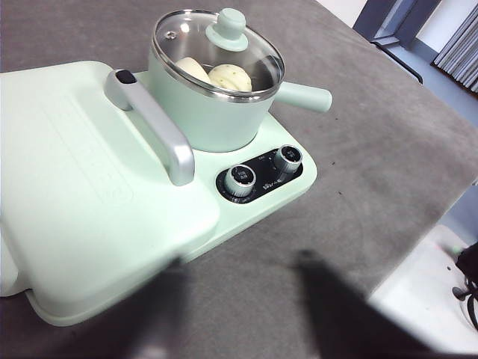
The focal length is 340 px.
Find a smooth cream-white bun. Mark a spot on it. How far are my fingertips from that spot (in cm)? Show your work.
Where the fingertips would meet: pixel (247, 261), depth ~ 12.3 cm
Smooth cream-white bun: pixel (226, 76), depth ~ 39.5 cm
Forward = object depth - fingertip depth = 39.5 - 12.3 = 27.2 cm
Right of the fingertips ~ -2.2 cm
Down from the fingertips ~ -15.0 cm
Distance = sqrt(forward**2 + right**2 + down**2) = sqrt(27.2**2 + (-2.2)**2 + (-15.0)**2) = 31.1 cm
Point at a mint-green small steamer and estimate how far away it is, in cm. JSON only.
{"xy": [219, 119], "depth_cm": 37.1}
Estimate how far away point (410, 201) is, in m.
0.569
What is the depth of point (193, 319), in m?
0.342
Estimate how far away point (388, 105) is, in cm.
74.8
